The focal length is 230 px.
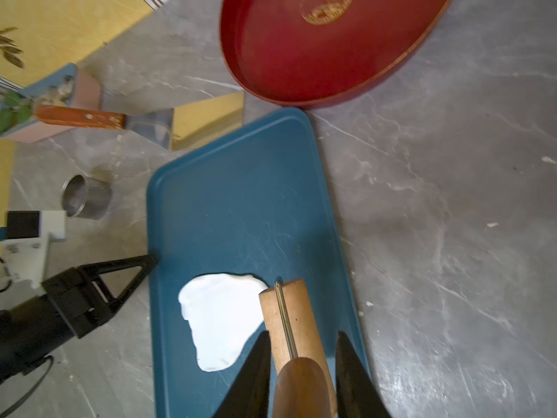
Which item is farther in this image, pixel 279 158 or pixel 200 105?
pixel 200 105

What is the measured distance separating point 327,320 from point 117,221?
36.8cm

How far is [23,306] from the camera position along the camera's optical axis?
0.867 ft

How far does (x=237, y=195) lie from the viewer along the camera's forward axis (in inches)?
12.18

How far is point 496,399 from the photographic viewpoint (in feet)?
0.568

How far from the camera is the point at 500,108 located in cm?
20.3

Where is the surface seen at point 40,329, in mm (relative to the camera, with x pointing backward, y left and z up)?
(-259, 238, -113)

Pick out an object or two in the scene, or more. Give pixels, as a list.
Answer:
- wooden rolling pin (290, 311)

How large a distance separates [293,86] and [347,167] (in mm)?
126

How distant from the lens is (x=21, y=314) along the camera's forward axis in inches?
10.20

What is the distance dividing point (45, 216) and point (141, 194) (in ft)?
0.386

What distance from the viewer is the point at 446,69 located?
8.98 inches

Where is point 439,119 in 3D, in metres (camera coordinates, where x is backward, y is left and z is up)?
(-0.224, -0.163, 0.084)

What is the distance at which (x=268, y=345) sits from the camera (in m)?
0.084

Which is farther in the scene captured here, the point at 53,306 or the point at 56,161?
the point at 56,161

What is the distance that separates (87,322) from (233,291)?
0.497 ft

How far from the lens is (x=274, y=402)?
0.062 m

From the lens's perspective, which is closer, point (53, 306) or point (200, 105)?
point (53, 306)
